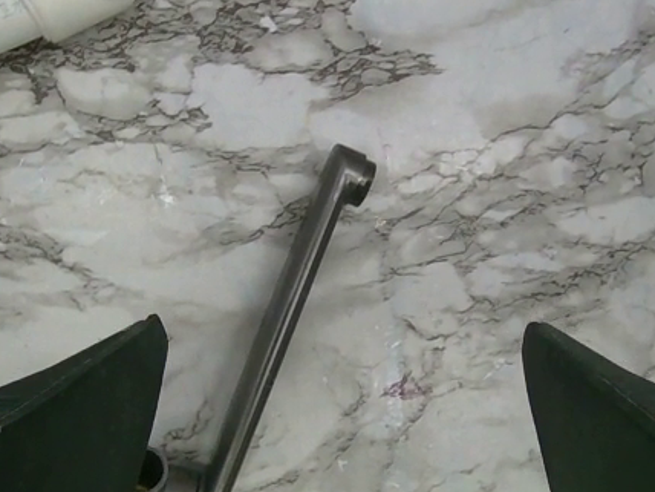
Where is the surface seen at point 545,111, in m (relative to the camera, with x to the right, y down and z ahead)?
(0.122, -0.075, 0.329)

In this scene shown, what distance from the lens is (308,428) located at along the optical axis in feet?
1.010

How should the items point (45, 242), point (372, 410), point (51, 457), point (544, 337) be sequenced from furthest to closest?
point (372, 410) > point (45, 242) > point (544, 337) > point (51, 457)

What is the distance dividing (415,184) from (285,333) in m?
0.105

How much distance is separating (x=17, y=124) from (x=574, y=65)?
0.287 m

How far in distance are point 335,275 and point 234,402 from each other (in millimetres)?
79

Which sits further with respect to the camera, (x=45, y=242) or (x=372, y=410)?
(x=372, y=410)

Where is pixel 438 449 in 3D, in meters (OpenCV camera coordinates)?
(0.061, 0.112, 0.323)

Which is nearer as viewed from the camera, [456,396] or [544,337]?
[544,337]

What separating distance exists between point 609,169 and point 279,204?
0.194 m

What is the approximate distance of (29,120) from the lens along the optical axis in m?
0.278

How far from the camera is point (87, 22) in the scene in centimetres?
26.5

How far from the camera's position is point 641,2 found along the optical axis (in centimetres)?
34.0

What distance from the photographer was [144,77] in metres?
0.287

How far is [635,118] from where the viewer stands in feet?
1.121

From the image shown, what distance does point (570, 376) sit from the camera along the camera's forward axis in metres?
0.113

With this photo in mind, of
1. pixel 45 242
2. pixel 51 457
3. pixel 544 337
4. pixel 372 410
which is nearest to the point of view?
pixel 51 457

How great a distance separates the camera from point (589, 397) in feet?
0.334

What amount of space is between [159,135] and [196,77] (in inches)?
1.29

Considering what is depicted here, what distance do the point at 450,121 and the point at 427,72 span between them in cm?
2.8

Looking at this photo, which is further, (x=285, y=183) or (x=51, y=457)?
(x=285, y=183)

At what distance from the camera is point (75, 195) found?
282 millimetres

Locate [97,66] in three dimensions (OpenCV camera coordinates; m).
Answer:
(-0.105, -0.082, 0.282)
